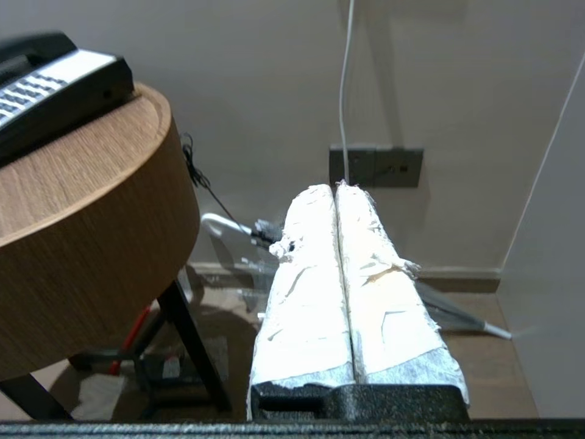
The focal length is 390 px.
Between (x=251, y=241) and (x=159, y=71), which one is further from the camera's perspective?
(x=251, y=241)

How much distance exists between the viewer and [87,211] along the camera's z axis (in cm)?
34.2

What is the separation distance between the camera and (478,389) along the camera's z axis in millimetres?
751

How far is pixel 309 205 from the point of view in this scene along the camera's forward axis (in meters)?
0.109

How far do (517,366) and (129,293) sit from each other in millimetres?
743

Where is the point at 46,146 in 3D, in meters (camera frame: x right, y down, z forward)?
(-0.265, -0.078, 0.427)

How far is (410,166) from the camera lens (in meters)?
0.733

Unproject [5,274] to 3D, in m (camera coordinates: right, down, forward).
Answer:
(-0.232, 0.045, 0.319)

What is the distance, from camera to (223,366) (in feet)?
2.740

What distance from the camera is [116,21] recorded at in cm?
61.5

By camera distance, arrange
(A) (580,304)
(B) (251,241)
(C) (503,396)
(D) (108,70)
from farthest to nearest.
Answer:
(B) (251,241) → (C) (503,396) → (A) (580,304) → (D) (108,70)

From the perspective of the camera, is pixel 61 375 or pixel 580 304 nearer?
pixel 580 304

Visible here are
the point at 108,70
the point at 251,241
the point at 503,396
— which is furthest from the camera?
the point at 251,241

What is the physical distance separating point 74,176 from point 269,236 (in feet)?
1.677

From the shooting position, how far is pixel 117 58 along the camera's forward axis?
0.493 m

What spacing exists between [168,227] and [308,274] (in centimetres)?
38.2

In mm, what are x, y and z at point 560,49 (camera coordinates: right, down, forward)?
(387, -246, 558)

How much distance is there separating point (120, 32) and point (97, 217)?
0.415 metres

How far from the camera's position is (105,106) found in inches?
19.32

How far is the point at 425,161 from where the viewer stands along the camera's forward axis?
0.725 m

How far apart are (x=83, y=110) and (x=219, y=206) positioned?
1.331ft

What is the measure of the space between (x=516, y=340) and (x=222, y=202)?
676mm

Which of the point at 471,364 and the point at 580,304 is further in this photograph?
the point at 471,364
